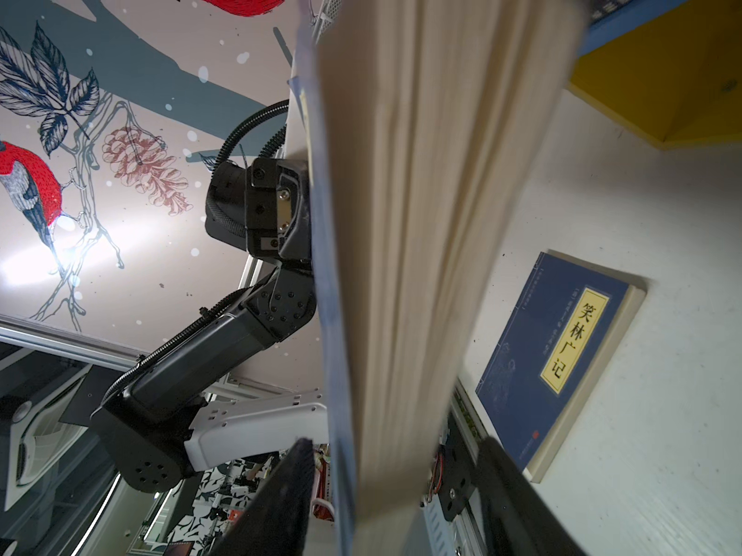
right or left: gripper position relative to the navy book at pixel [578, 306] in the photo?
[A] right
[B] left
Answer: B
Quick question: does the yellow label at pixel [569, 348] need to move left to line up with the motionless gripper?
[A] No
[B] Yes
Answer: B
